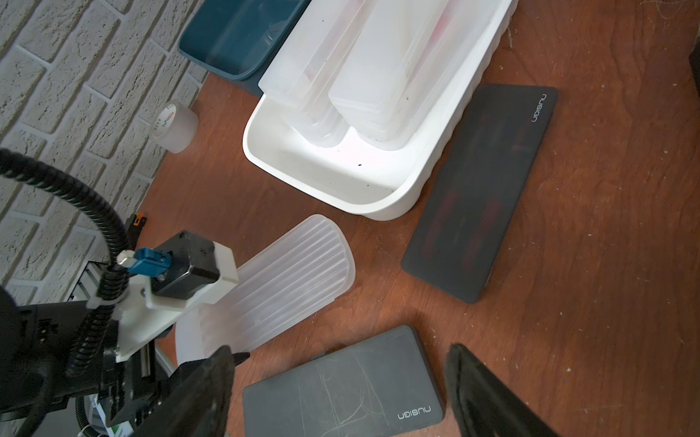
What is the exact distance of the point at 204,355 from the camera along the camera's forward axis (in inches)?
9.89

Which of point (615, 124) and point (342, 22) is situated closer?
point (615, 124)

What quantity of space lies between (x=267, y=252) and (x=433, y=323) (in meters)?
0.176

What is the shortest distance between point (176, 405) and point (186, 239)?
125 millimetres

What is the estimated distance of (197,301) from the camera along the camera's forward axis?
178mm

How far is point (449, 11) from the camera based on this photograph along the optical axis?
0.905 feet

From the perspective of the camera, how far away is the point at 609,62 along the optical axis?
0.238m

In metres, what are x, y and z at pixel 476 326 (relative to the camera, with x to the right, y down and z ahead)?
(0.106, 0.085, 0.221)

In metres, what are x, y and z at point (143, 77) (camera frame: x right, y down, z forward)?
(-0.467, -0.298, 0.556)

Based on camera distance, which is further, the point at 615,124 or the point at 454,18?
the point at 454,18

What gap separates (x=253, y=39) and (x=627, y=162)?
0.656m

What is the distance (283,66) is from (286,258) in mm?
206

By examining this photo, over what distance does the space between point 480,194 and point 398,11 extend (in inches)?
7.16

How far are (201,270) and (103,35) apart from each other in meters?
0.635

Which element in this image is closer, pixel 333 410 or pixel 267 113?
pixel 333 410

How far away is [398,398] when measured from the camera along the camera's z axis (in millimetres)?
208

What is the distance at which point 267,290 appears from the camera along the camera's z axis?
0.838ft

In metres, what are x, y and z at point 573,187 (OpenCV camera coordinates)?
(0.188, -0.025, 0.222)

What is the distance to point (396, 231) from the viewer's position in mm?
275

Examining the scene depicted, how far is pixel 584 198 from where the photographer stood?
216 mm

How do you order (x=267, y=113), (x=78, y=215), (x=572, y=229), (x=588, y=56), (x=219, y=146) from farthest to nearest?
(x=78, y=215) → (x=219, y=146) → (x=267, y=113) → (x=588, y=56) → (x=572, y=229)

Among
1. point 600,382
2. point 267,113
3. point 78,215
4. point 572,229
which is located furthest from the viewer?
point 78,215

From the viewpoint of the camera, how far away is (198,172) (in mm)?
478
